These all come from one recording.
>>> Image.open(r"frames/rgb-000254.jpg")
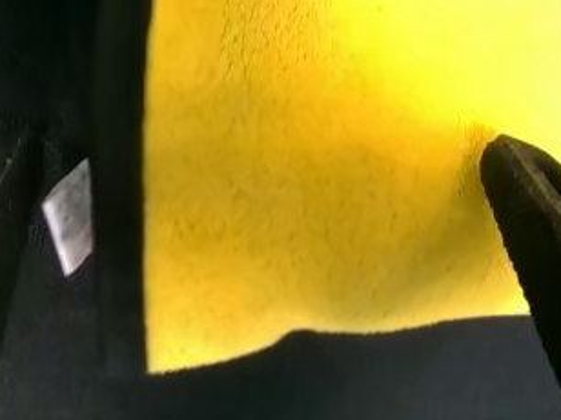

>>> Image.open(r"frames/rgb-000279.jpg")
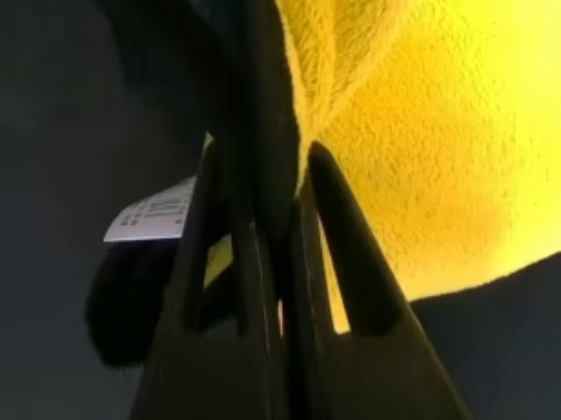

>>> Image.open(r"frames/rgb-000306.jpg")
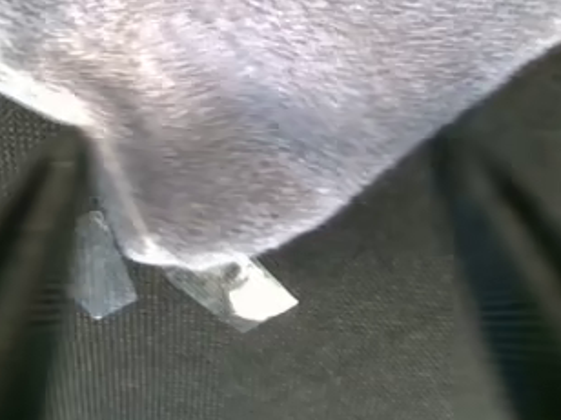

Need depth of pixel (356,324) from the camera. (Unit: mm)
From the viewpoint of this photo, pixel (356,324) is 157 mm away.
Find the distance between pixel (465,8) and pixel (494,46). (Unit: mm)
The Euclidean distance from pixel (465,8) to pixel (494,46) measures 8 mm.
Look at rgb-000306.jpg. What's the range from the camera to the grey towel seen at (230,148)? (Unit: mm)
The image puts the grey towel seen at (230,148) at a depth of 109 mm.
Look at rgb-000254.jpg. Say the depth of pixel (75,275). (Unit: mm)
Pixel (75,275) lies at roughly 145 mm from the camera.
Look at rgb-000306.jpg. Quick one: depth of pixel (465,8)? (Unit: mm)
The depth of pixel (465,8) is 101 mm.
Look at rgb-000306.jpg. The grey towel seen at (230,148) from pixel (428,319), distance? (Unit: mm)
The Euclidean distance from the grey towel seen at (230,148) to pixel (428,319) measures 78 mm.
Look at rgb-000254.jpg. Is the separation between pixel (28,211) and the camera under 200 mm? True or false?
True.
